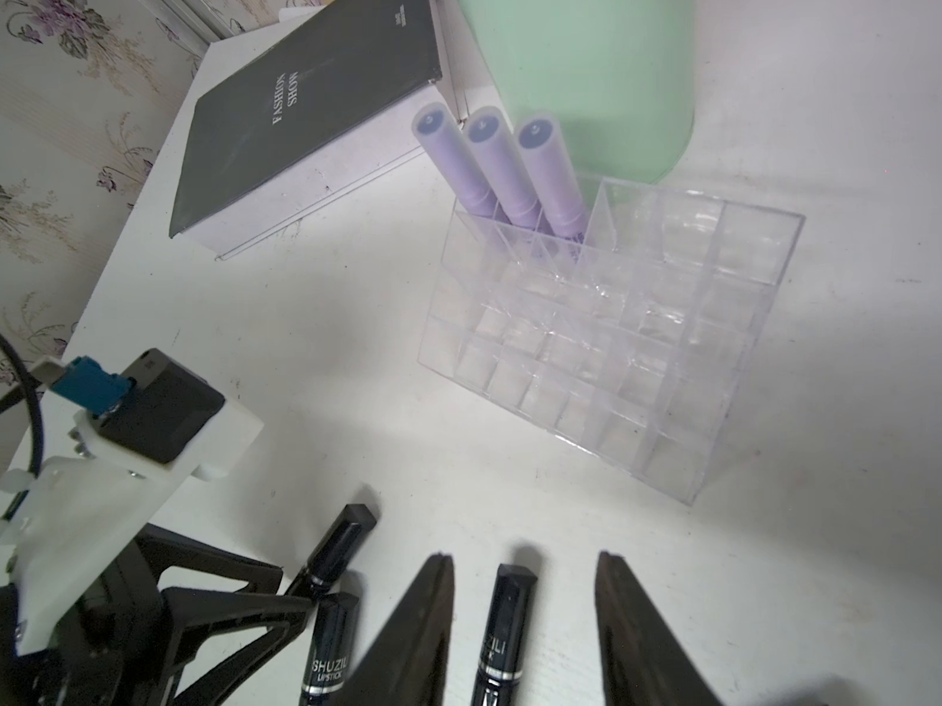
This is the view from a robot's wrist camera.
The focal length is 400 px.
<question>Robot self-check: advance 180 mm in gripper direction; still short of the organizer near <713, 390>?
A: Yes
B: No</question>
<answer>B</answer>
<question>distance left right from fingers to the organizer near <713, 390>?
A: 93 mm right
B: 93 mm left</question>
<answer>A</answer>
